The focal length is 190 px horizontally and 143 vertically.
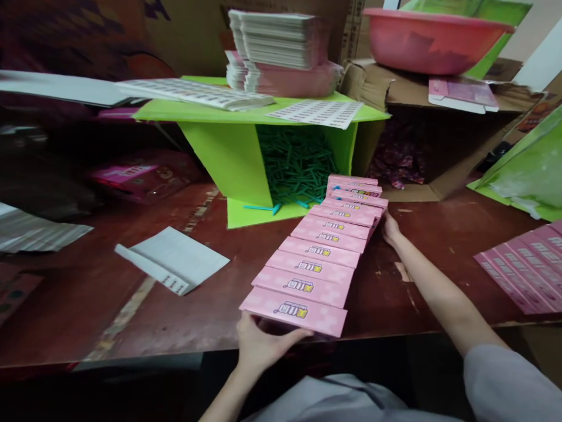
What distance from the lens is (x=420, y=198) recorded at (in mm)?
580

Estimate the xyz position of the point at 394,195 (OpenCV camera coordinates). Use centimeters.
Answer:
(41.7, -7.8, 61.2)

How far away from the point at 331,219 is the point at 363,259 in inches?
8.40

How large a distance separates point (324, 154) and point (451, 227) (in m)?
0.579

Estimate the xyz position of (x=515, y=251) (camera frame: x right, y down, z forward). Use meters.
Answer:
(0.526, 0.127, 0.290)

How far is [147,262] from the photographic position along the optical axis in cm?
54.6

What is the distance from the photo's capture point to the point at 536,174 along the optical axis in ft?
1.377

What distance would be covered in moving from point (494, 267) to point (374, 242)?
1.043 ft

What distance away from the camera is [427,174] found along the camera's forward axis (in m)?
0.648

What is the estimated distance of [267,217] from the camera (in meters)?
0.612

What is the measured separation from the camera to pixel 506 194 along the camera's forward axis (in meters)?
0.504

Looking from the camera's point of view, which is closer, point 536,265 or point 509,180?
point 536,265

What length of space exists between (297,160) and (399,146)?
1.444 ft

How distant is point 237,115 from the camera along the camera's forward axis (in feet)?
1.180

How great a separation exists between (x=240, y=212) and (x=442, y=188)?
703 millimetres

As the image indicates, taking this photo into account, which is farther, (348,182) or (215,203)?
(215,203)

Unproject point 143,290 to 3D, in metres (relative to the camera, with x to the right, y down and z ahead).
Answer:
(-0.279, 0.224, 0.514)

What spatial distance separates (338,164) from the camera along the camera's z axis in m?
0.702

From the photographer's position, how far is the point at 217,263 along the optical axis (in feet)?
1.697

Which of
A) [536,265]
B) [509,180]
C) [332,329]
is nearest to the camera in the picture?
[332,329]

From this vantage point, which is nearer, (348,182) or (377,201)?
(377,201)

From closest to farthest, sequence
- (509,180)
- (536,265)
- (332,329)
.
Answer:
(332,329)
(536,265)
(509,180)

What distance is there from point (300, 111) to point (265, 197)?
31.6 cm
